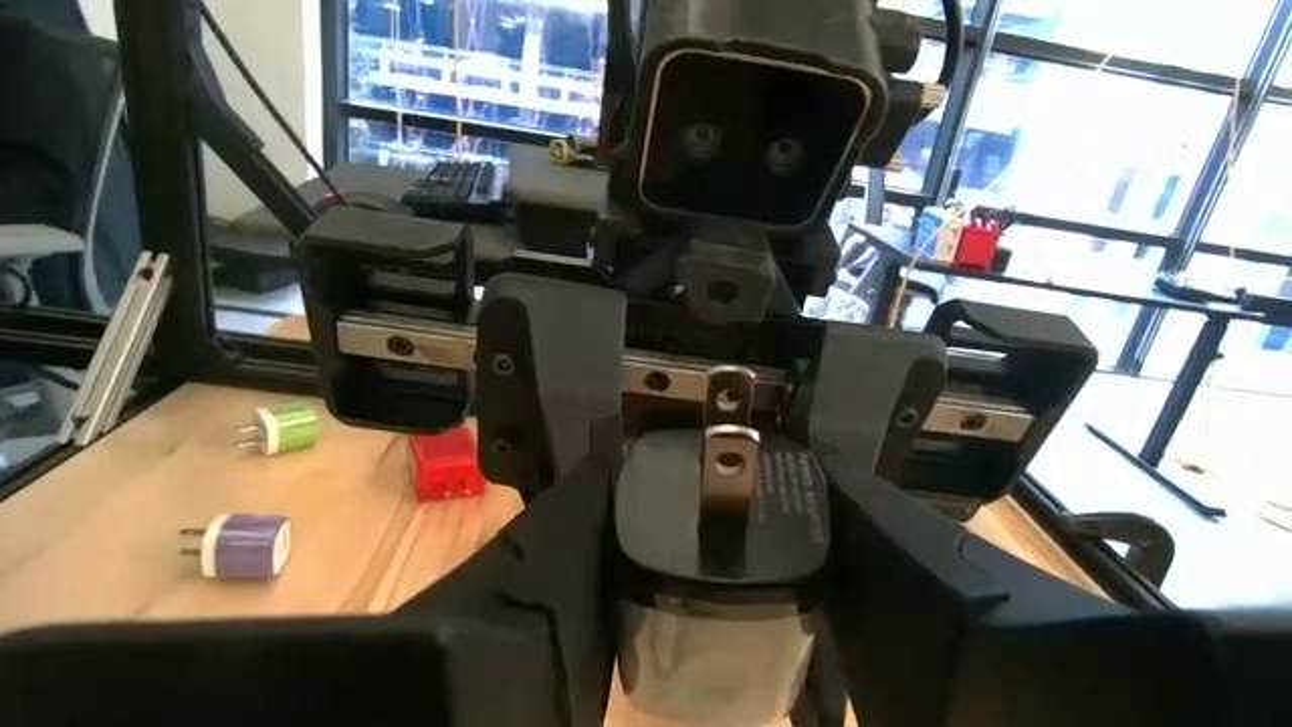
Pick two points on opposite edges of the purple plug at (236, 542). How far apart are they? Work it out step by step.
Physical size ≈ 3.4 cm
Edge pixels: (236, 513), (236, 578)
Apparent size = 578 - 513 = 65 px
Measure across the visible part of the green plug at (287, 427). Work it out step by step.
Physical size ≈ 5.9 cm
Edge pixels: (241, 435), (317, 423)
Apparent size = sqrt((317 - 241)^2 + (435 - 423)^2) = 77 px
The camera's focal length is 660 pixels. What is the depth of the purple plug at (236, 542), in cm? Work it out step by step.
Depth = focal length * physical size / apparent size = 660 * 3.4 / 65 = 34.5 cm
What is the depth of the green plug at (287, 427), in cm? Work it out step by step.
Depth = focal length * physical size / apparent size = 660 * 5.9 / 77 = 50.6 cm
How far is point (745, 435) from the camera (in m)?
0.086
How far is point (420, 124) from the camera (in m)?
3.316
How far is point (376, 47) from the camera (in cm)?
317.1
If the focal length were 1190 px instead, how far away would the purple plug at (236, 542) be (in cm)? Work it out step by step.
Depth = focal length * physical size / apparent size = 1190 * 3.4 / 65 = 62.2 cm
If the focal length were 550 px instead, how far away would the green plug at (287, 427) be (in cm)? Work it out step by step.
Depth = focal length * physical size / apparent size = 550 * 5.9 / 77 = 42.1 cm
